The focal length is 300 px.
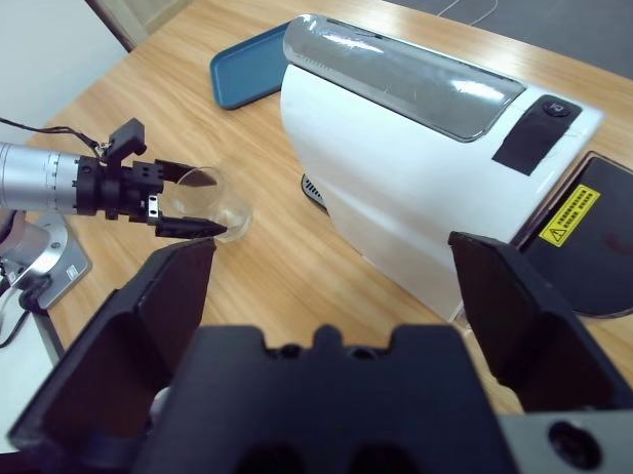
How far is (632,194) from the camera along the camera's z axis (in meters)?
0.172

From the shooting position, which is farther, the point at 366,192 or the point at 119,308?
the point at 366,192

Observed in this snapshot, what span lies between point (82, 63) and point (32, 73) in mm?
109

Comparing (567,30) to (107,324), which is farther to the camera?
(567,30)

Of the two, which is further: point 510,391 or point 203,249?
point 510,391

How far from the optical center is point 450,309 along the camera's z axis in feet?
0.911

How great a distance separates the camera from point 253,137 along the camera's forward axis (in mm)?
525

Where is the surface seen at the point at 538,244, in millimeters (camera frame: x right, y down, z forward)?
(130, 4, 174)

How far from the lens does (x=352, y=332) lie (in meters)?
0.343

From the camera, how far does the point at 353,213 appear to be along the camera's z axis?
0.904 feet

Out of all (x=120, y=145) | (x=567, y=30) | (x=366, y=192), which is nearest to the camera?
(x=366, y=192)

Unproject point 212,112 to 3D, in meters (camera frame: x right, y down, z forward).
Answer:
(-0.190, -0.229, 0.581)

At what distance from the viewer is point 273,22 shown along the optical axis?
2.158 feet

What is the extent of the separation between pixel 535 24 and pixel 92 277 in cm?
205.6

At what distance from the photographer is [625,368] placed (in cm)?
26.1

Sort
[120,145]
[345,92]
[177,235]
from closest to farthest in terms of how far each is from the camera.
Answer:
[345,92], [120,145], [177,235]

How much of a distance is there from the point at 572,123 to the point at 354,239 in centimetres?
23.1

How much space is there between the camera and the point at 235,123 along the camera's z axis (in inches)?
21.73

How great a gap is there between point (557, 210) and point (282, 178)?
35.9cm

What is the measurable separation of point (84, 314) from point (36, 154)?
249mm

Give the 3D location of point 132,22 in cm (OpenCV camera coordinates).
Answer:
(-53.2, -62.3, 91.9)

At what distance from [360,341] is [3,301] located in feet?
1.977

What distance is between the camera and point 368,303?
0.353 metres
